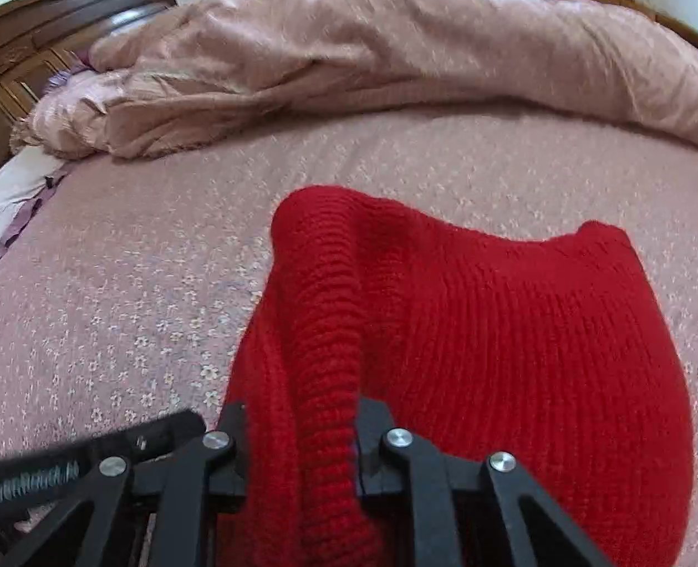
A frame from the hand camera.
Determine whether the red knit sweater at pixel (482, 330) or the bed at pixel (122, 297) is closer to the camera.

The red knit sweater

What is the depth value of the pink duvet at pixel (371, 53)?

34.5 centimeters

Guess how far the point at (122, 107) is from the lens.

40.6 centimeters

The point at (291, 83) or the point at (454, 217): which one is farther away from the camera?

The point at (291, 83)

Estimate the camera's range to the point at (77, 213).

40.4 centimeters

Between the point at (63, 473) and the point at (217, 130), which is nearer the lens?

The point at (63, 473)

